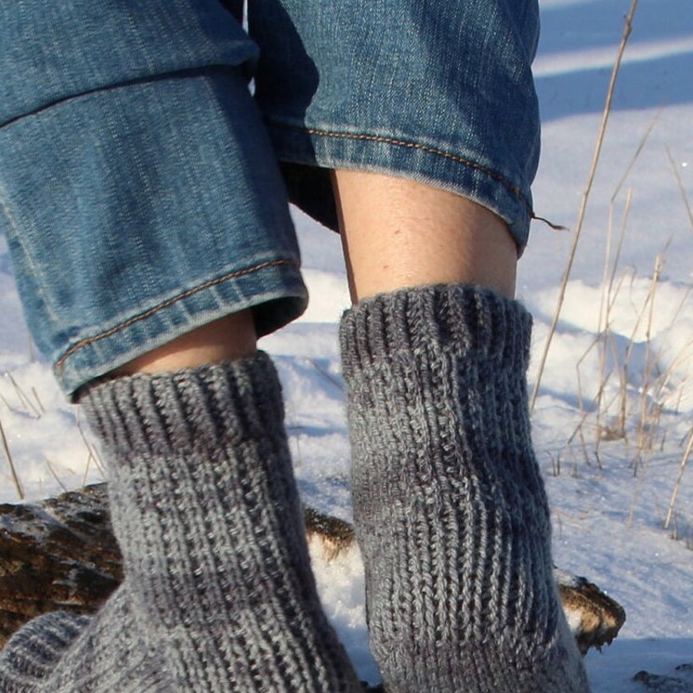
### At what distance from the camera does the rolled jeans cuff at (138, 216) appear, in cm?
81.6 cm.

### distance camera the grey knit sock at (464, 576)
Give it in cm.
84.5 cm.

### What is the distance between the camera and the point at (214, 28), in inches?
32.6 in.

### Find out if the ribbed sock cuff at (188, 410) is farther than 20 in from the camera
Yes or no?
Yes.

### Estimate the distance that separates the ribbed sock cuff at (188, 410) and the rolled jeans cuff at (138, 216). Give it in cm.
8.0 cm.

